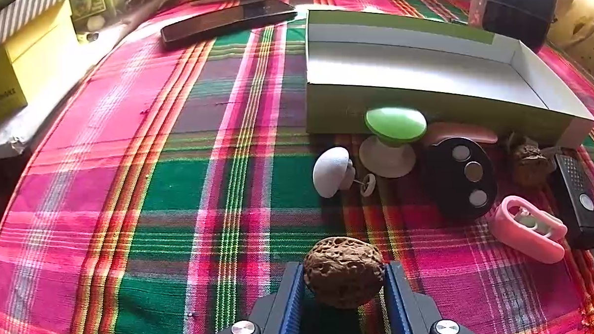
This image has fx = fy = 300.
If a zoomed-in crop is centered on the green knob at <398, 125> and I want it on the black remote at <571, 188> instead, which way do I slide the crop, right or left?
right
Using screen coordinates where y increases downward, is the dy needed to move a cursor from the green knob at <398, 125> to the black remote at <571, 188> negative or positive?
positive
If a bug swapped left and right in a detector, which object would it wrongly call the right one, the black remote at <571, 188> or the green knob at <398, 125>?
the green knob
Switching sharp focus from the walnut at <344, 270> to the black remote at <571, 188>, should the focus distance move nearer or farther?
farther
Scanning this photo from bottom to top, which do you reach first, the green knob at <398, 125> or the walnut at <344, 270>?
the walnut
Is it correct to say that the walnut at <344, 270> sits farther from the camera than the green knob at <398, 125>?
no
